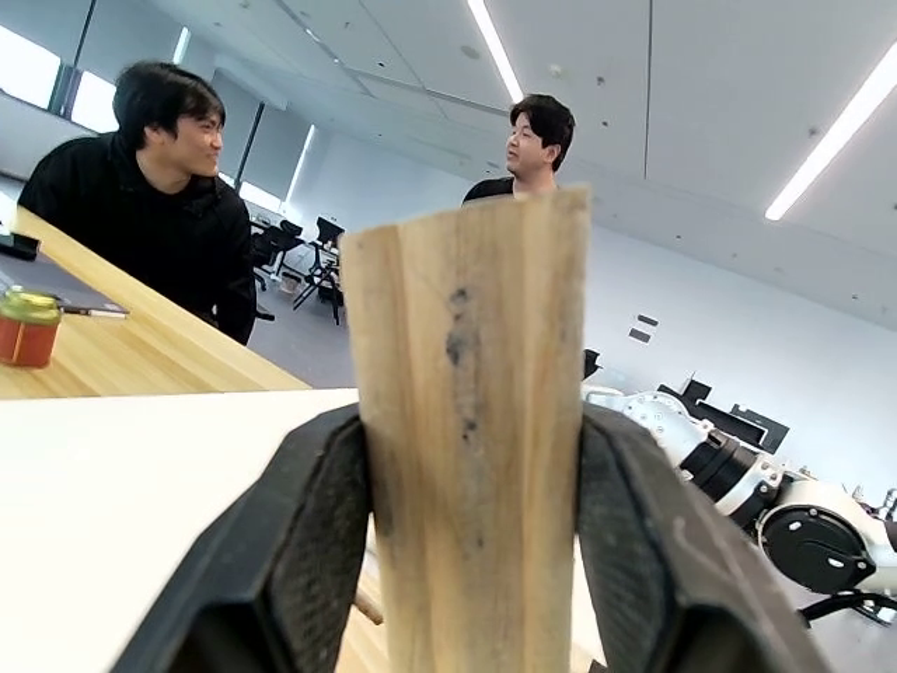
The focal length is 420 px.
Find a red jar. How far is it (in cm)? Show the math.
Pixel: (30, 314)
Edge pixels: (30, 292), (30, 366)
Size in pixels = 366 − 292 = 74 px
True size ≈ 7.4 cm
Distance = focal length × true size ÷ size in pixels = 420 × 7.4 ÷ 74 = 42.0 cm
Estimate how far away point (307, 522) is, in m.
0.061
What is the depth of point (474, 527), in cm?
8.1
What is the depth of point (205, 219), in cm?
109.1
